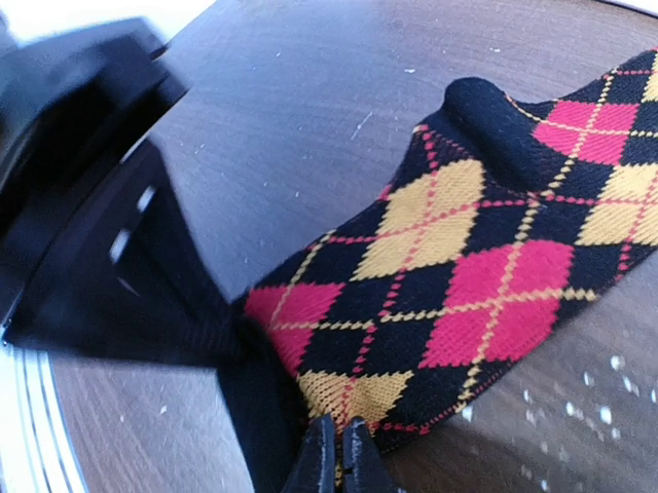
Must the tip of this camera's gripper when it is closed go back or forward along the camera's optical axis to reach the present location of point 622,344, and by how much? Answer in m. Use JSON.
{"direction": "back", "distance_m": 0.019}

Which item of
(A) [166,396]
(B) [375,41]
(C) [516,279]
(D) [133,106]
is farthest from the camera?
(B) [375,41]

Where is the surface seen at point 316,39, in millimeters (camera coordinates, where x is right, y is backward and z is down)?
(-13, -220, -147)

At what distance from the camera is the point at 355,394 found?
93mm

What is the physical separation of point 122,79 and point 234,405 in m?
0.106

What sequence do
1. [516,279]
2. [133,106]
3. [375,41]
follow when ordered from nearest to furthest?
[133,106], [516,279], [375,41]

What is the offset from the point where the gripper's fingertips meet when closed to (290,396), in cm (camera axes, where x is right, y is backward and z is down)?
(-1.5, -0.8, -0.8)

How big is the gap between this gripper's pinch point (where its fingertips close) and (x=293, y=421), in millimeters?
14

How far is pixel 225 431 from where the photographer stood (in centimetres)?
11.2

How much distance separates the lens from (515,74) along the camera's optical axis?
0.134m

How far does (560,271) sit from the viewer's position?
0.283 feet

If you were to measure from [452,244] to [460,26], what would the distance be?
146 mm

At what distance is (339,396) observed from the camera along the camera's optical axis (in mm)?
94

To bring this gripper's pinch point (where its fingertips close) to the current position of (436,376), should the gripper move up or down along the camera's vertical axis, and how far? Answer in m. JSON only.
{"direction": "up", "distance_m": 0.018}

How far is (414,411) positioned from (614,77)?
158 mm

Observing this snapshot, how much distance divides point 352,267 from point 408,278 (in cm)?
2.0

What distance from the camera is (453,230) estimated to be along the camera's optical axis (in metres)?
0.105

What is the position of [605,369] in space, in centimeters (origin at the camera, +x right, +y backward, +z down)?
(7.6, -7.3, 3.5)

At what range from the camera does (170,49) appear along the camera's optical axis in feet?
1.321

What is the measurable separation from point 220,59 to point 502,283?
30.5cm

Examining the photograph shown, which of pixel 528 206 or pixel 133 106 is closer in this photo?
pixel 133 106

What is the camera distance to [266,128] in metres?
0.187

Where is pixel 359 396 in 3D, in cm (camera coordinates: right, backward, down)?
(0.7, -9.3, 4.3)

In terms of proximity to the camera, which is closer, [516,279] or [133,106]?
[133,106]

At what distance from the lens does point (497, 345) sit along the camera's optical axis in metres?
0.087

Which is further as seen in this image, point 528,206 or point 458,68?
point 458,68

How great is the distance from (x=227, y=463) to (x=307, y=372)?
2.04 inches
